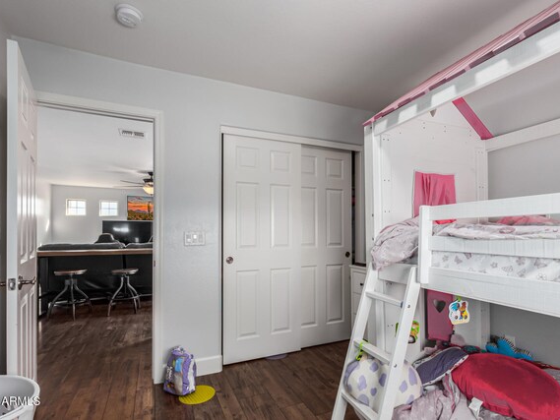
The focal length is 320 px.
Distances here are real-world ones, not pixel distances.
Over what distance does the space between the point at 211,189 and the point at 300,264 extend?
1.11 m

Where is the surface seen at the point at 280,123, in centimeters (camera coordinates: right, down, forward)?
(0, -80, 296)

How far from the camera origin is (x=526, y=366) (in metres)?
1.65

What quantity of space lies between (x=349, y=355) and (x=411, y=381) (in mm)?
320

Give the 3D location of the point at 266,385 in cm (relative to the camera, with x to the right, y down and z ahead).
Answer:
(-10, 129, 238)

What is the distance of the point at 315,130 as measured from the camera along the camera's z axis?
10.2 ft

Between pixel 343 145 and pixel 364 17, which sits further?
pixel 343 145

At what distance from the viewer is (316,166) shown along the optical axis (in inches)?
127

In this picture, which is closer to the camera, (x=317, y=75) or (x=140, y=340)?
(x=317, y=75)

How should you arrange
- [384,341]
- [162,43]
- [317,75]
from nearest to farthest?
1. [384,341]
2. [162,43]
3. [317,75]

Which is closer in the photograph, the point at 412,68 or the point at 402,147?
the point at 402,147

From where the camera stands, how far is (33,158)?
2131mm

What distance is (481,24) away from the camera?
1.91 m

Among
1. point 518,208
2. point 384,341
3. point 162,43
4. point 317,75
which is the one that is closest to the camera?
point 518,208

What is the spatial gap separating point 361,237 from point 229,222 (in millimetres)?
1451

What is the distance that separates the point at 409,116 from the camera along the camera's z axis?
1647mm

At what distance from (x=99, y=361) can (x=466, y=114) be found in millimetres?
3500

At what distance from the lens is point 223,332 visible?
8.90ft

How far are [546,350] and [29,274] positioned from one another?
3138mm

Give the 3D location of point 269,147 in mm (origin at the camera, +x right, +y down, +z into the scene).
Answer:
(-98, -573, 2924)

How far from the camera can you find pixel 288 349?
9.70 feet

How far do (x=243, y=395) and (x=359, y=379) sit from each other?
1016 mm

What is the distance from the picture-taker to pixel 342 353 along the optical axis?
9.64 feet
